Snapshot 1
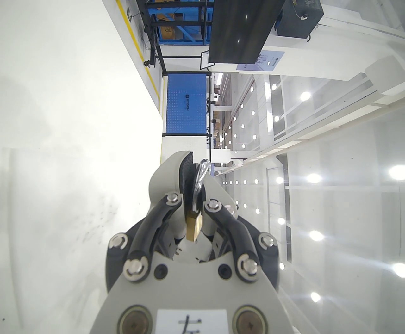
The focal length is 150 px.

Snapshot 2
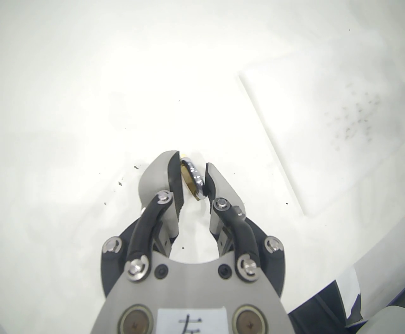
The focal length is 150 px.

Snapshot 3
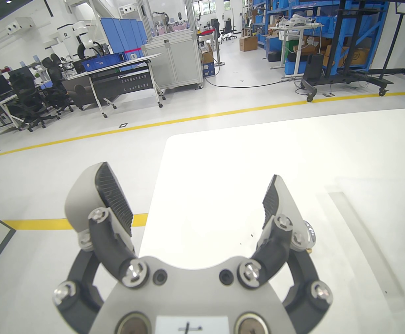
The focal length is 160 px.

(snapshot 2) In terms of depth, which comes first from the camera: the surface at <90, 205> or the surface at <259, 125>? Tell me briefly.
The surface at <90, 205>.
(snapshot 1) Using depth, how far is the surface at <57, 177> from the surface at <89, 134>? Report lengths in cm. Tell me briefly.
Close to 8.8 centimeters.
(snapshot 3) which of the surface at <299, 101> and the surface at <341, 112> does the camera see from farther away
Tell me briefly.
The surface at <299, 101> sits farther back.
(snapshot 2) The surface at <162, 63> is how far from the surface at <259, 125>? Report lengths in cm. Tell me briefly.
It's about 13.1 centimeters.
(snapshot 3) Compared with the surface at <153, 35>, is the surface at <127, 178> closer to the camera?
yes
